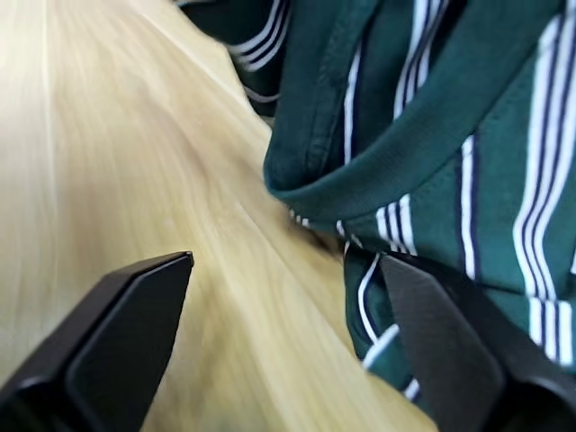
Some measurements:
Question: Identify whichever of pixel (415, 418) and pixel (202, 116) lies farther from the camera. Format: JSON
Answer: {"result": "pixel (202, 116)"}

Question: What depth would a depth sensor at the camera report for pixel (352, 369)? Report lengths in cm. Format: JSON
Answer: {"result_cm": 10.1}

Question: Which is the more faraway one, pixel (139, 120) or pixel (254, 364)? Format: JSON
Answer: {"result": "pixel (139, 120)"}

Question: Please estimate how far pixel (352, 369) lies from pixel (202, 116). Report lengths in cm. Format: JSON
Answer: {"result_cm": 21.4}

